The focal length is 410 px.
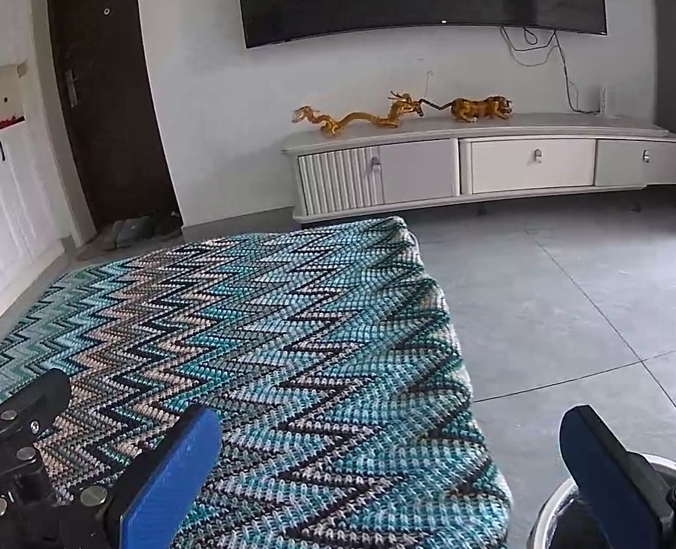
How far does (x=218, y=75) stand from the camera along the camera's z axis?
1.517 m

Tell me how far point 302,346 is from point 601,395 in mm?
764

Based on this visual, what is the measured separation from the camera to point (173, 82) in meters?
1.531

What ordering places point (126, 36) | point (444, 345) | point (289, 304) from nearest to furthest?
point (444, 345)
point (289, 304)
point (126, 36)

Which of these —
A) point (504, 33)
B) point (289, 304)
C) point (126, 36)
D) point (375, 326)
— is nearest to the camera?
point (375, 326)

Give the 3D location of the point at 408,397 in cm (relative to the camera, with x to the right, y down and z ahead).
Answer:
(4.5, 8.0, 25.4)

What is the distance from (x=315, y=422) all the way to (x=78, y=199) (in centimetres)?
274.6

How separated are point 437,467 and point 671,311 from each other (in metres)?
1.164

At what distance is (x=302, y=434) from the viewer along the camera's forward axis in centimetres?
24.5

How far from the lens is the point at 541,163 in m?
1.419

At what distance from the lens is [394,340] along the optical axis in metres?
0.302

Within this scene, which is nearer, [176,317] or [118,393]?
[118,393]

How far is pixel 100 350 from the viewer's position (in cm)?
36.9

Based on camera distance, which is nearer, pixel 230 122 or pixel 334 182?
pixel 334 182

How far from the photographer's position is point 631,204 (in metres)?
1.578

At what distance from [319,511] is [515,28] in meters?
1.858

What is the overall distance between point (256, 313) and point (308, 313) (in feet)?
0.176

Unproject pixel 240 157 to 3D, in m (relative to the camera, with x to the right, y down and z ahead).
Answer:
(-0.432, -0.507, 1.697)

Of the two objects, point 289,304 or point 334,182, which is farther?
point 334,182

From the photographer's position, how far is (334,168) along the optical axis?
4.708 ft

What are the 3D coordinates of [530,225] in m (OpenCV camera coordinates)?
(0.773, -0.207, 1.513)

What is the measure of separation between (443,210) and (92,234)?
226.0cm

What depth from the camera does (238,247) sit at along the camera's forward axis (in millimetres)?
516
